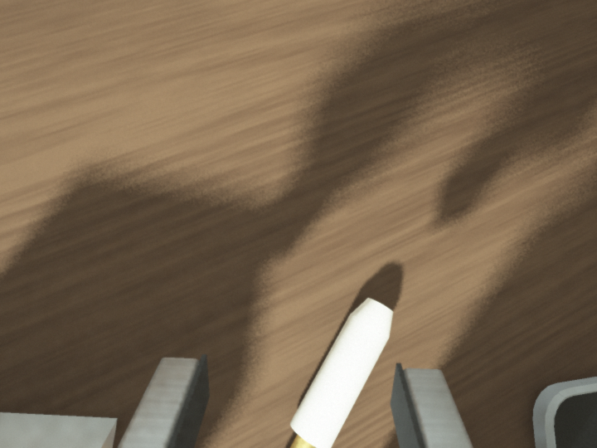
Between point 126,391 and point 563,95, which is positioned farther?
point 563,95

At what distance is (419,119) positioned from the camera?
0.446ft

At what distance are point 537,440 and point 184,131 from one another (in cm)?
15.0

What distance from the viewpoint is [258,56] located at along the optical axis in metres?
0.125

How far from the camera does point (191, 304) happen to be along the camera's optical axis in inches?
4.57

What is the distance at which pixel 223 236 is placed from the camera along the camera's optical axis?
0.119m

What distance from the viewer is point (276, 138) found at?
125 millimetres

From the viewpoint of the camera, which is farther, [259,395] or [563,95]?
[563,95]

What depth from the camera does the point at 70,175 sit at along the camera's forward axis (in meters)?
0.112

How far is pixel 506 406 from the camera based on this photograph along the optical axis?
13.5 centimetres

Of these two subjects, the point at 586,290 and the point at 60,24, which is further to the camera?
the point at 586,290

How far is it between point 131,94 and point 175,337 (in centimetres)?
7.0

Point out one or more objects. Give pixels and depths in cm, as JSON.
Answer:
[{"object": "plug", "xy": [342, 376], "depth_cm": 11.1}]

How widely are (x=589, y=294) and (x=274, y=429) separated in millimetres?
120

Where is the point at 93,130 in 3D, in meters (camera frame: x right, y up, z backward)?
(-0.057, 0.026, -0.114)

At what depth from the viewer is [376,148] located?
132 mm

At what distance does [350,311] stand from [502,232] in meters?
0.060

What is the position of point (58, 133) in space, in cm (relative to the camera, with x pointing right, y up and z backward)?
(-6.6, 2.5, -11.2)
